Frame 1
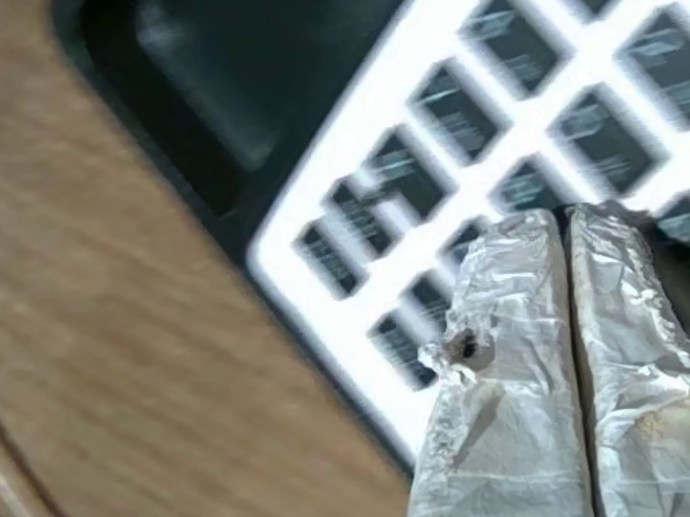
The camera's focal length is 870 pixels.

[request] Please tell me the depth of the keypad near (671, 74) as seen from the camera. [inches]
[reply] 4.2
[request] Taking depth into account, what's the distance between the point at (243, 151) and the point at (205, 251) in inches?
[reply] 2.1
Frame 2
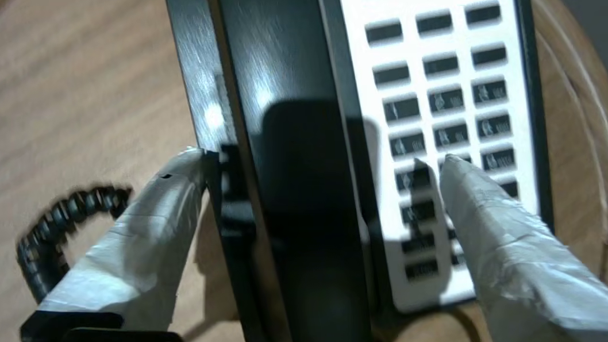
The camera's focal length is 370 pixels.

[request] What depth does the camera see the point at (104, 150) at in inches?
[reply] 7.7
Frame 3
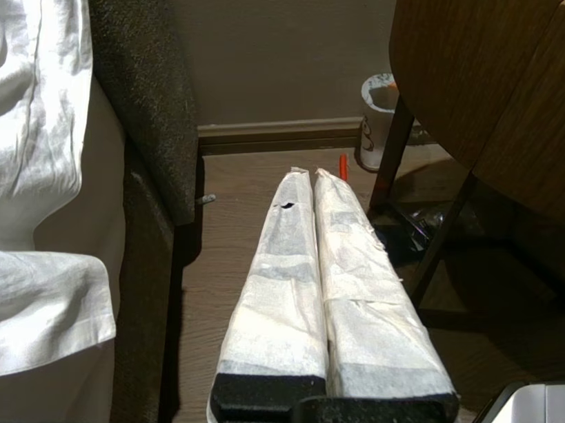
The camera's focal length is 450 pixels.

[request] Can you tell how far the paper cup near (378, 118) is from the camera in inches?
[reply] 33.9
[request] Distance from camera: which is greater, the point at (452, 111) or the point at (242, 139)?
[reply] point at (242, 139)
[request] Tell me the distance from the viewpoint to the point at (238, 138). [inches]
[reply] 39.3
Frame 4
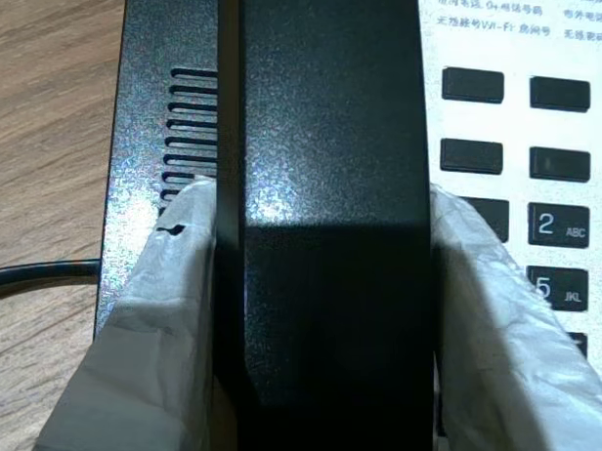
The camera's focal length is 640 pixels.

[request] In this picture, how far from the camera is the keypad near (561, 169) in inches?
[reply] 6.4
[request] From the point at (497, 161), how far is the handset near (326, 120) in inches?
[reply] 3.0
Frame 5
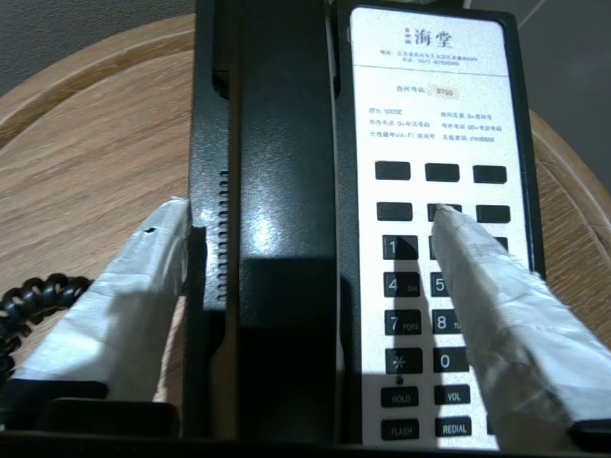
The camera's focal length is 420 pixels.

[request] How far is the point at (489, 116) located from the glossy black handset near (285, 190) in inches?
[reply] 4.4
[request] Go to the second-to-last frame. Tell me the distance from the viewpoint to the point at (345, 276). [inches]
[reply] 3.6
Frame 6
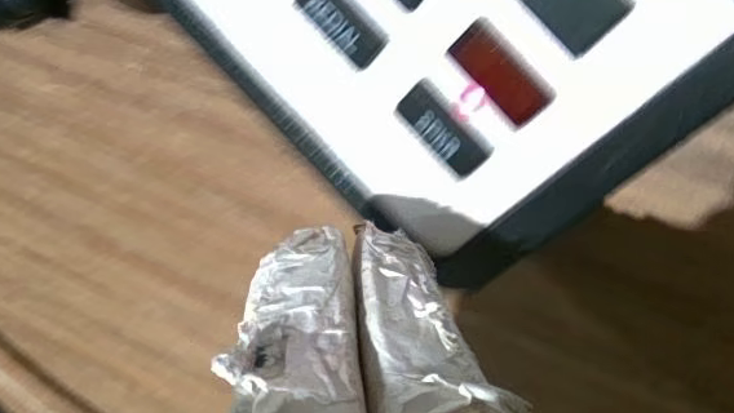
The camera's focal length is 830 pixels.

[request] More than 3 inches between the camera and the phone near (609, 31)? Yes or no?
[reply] Yes.
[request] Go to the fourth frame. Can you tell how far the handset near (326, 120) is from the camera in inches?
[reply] 3.9
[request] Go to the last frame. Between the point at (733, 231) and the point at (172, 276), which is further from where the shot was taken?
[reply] point at (172, 276)
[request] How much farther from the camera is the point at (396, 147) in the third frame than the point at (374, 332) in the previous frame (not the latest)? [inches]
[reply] 21.0
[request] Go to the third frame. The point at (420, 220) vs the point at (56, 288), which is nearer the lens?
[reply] point at (56, 288)
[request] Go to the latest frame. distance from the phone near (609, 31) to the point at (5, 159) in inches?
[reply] 6.4
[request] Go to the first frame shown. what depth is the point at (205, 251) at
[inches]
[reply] 8.8
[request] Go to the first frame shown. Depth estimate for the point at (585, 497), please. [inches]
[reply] 3.1
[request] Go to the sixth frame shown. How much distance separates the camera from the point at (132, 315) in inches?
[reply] 8.3
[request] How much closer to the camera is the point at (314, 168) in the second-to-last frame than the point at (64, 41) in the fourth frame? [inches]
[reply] 2.1
